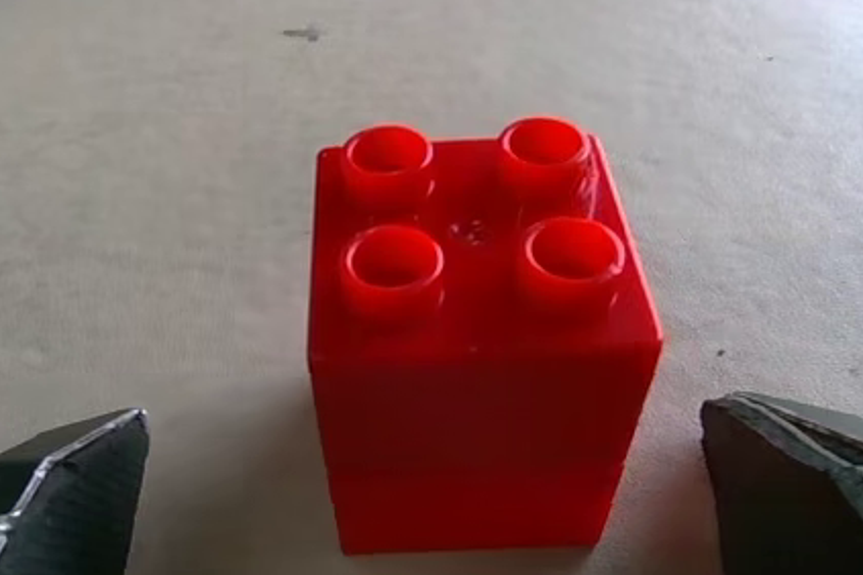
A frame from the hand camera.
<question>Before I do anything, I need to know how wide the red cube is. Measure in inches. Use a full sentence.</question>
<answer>The red cube has a width of 1.3 inches.</answer>
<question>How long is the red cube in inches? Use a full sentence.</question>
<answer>The longest visible dimension of the red cube is 1.9 inches.</answer>
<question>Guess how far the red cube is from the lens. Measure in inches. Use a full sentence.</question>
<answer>Measured from the camera, the red cube is 3.0 inches away.</answer>
